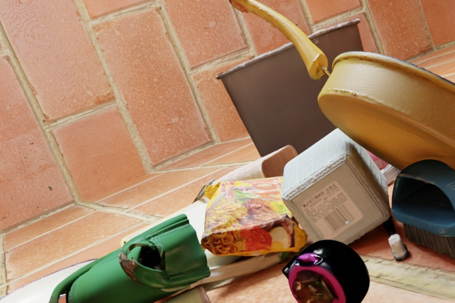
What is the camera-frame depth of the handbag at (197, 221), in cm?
68.2
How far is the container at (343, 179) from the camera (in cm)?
61.3
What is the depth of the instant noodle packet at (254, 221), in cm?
64.9
